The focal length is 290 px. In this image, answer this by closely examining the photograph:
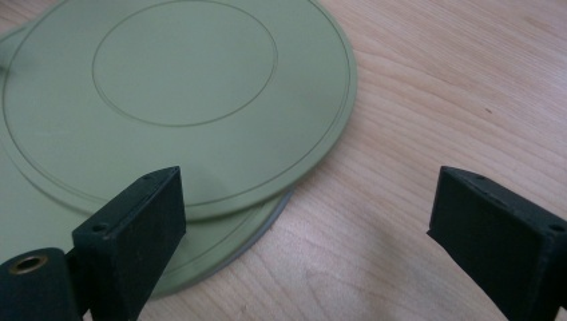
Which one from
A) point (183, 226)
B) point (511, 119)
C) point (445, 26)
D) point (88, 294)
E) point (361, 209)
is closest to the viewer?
point (88, 294)

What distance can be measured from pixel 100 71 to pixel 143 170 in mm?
56

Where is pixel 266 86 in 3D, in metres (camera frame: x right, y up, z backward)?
(-0.007, 0.035, -0.134)

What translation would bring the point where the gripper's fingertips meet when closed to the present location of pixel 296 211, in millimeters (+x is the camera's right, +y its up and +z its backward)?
(-3, -13, -8)

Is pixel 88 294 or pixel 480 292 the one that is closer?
pixel 88 294

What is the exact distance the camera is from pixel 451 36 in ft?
0.59

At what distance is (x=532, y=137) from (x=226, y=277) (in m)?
0.16

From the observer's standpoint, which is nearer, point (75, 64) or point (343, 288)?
point (343, 288)

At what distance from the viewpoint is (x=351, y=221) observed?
0.12m

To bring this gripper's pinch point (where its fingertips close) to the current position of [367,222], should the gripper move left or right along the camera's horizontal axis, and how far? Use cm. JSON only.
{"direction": "right", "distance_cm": 2.6}

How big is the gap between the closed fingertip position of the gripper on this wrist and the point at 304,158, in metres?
0.01

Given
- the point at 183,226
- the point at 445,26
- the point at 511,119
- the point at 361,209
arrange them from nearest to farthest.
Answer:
1. the point at 183,226
2. the point at 361,209
3. the point at 511,119
4. the point at 445,26

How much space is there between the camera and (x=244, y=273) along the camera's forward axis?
0.11 metres

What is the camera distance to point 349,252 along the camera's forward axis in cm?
11.4

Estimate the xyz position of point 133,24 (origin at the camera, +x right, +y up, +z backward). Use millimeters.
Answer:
(-75, 69, -145)

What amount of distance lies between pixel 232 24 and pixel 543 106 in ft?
0.57

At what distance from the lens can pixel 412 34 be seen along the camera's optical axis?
179mm

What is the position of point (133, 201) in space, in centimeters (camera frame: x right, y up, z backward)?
(-3.5, -0.9, -6.8)

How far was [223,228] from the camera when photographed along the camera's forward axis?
0.11 metres

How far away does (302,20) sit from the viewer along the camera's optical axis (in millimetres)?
156

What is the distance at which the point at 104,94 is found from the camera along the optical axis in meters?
0.13

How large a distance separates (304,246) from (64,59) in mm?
136

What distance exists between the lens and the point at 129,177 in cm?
11.0

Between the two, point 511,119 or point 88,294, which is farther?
point 511,119

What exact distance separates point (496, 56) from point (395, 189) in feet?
0.39

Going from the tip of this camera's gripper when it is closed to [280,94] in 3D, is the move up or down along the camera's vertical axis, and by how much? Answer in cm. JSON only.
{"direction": "up", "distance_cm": 3.9}

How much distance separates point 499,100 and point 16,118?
0.754 ft
